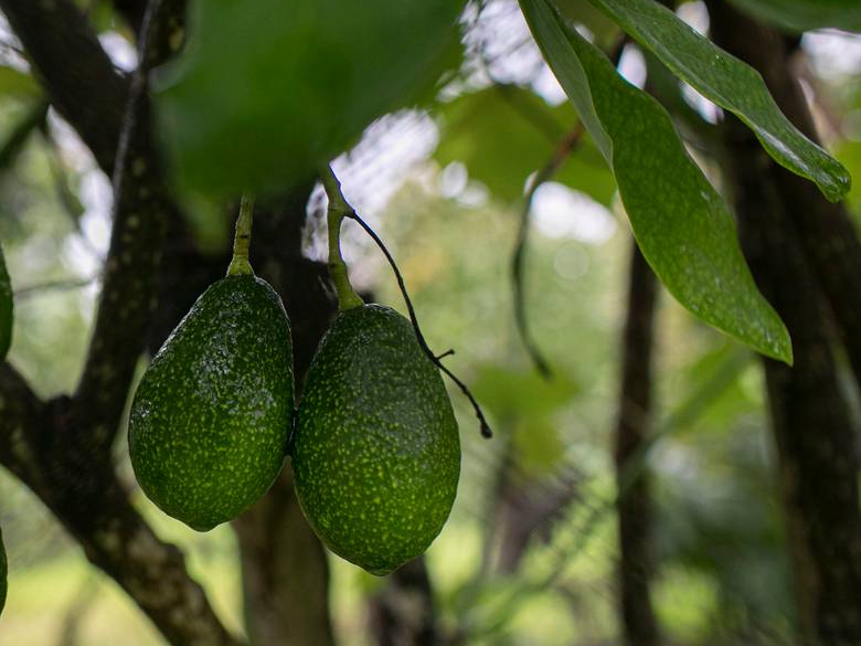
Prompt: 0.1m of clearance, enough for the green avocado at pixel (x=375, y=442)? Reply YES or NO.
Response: YES

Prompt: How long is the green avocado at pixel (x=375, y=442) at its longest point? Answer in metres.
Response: 0.102m

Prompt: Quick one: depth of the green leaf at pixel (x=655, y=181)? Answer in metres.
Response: 0.561m

